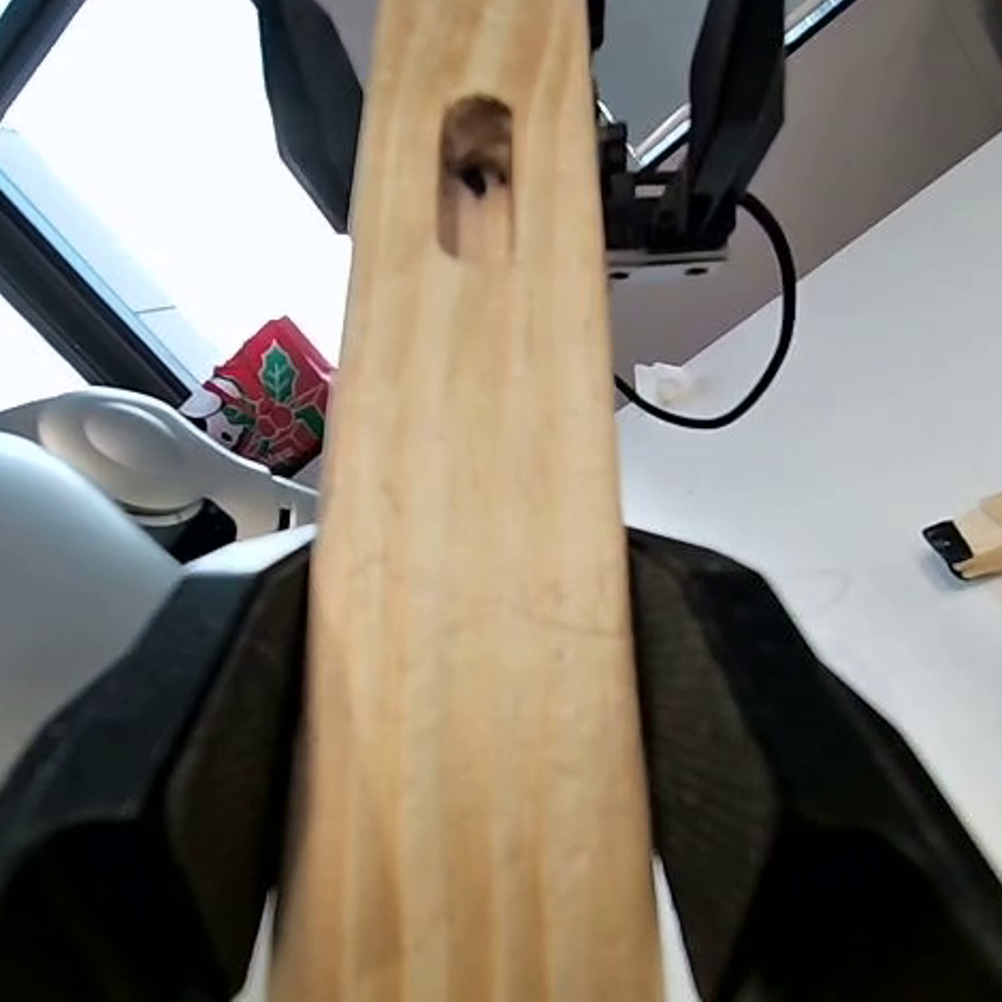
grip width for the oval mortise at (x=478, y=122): 1.1 centimetres
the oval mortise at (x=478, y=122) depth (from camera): 10.2 centimetres
